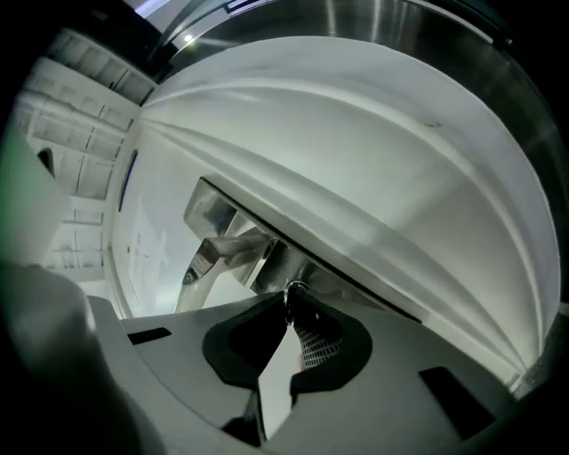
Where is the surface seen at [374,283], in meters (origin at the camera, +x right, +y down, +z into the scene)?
(0.077, 0.050, 0.101)

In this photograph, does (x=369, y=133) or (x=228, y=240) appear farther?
(x=228, y=240)

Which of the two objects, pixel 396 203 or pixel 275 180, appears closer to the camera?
pixel 396 203

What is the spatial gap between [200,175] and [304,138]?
0.16 m

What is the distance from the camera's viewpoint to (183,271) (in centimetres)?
18.3

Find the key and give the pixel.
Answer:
[291,286]

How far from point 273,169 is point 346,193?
0.185ft

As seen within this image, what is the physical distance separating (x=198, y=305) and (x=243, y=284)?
5.2 centimetres

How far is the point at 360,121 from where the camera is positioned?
68 millimetres

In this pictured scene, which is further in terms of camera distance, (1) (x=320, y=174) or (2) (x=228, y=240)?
(2) (x=228, y=240)

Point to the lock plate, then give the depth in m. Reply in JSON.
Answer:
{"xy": [212, 208], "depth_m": 0.151}

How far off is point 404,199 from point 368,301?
0.09 m

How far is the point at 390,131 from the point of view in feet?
0.20

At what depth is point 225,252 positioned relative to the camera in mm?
108

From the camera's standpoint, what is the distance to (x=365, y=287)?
103 mm

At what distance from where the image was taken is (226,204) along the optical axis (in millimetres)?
144

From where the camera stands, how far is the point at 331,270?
10.9 cm

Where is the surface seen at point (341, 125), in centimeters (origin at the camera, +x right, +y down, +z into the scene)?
(3.6, -6.7, 7.3)

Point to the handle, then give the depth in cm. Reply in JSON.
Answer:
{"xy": [221, 250], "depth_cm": 9.6}

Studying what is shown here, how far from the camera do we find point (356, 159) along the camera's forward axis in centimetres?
7.5
